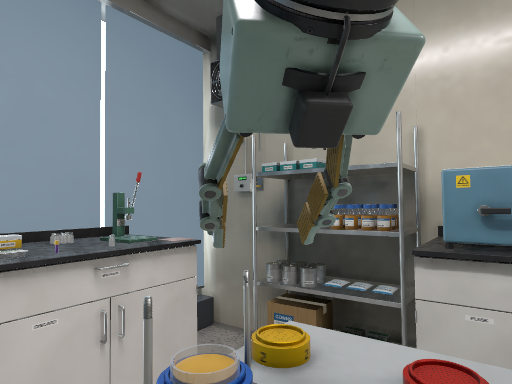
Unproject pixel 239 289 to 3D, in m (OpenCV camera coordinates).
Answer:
(-0.136, 0.806, 2.828)

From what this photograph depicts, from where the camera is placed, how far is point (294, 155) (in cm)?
254.9

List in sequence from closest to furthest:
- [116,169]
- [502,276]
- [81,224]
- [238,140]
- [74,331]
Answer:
[238,140], [502,276], [74,331], [81,224], [116,169]

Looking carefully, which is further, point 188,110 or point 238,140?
point 188,110

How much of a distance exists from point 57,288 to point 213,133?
1.98 metres

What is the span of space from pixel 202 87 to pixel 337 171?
116.25 inches

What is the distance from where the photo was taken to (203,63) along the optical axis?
10.291 feet

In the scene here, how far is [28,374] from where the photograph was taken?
4.061 feet

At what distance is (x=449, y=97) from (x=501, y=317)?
124.2 centimetres

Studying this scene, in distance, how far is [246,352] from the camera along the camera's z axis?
31.6 cm

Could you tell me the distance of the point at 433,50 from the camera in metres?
2.01

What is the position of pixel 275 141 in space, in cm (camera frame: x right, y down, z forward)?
(15.1, -39.2, 265.2)

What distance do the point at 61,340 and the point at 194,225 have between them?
65.00 inches

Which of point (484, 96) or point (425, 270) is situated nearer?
point (425, 270)

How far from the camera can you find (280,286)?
2092mm

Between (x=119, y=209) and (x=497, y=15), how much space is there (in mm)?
2309

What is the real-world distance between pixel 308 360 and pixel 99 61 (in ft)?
7.96

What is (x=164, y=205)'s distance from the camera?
105.87 inches

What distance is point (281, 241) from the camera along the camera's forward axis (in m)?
2.60

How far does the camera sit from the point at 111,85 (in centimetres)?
235.4

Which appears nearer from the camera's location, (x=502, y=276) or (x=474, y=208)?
(x=502, y=276)

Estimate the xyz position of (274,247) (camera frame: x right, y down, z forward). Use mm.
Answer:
(143, 428, 2635)

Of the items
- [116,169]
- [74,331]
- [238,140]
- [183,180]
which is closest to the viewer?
[238,140]
